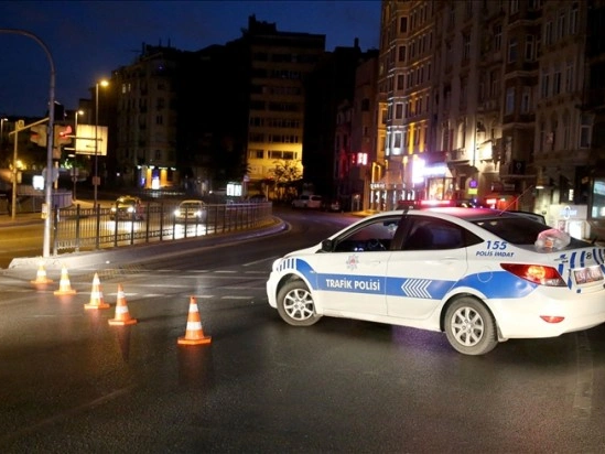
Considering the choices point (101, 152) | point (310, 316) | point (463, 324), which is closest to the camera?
point (463, 324)

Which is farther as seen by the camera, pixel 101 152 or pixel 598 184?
pixel 598 184

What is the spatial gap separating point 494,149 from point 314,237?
2234 centimetres

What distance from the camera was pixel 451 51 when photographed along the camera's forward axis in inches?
2398

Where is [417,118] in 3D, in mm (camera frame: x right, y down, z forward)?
(10309, -9768, 68750)

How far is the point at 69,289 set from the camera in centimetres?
1472

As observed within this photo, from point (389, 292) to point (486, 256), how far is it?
4.45ft

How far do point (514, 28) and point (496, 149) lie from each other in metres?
8.00

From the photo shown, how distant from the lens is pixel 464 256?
349 inches

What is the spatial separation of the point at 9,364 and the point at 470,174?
1997 inches

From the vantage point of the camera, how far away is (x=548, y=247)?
334 inches

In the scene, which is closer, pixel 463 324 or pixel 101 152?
pixel 463 324

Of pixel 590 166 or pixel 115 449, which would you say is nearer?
pixel 115 449

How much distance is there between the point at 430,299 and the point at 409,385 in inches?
68.0

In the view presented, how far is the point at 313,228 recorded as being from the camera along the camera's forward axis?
1704 inches

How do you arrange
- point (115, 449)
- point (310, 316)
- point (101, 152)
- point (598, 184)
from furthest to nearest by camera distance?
point (598, 184)
point (101, 152)
point (310, 316)
point (115, 449)

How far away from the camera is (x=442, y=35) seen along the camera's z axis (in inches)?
2473

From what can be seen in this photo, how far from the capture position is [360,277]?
9.75 metres

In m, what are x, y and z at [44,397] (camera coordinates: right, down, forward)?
(-2.38, 1.57, 6.97)

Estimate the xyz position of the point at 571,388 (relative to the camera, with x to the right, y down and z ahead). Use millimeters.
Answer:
(2623, 1576, 7487)

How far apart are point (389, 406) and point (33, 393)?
3309 millimetres

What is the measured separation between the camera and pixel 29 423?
20.4 feet

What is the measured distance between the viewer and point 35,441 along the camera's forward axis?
580cm
